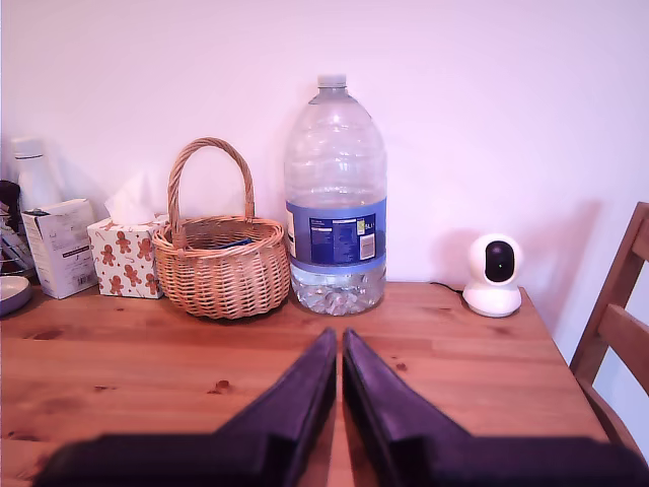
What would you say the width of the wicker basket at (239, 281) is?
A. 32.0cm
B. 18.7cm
B

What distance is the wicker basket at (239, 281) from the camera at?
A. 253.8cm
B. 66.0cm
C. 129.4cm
B

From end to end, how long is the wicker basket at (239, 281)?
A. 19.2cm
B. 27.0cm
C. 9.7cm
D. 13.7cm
B

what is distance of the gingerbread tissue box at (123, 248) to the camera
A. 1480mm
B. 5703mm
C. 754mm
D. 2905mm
C

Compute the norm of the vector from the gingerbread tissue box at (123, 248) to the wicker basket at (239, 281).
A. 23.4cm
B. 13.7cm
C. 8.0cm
A

